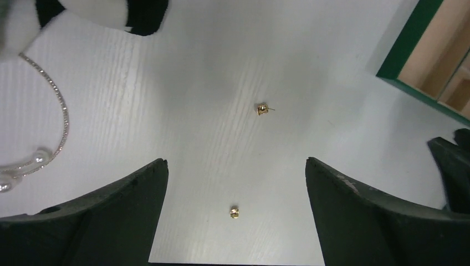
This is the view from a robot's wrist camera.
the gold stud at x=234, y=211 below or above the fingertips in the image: Below.
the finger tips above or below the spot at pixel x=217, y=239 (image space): Above.
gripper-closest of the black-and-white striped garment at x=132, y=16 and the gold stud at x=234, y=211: The black-and-white striped garment.
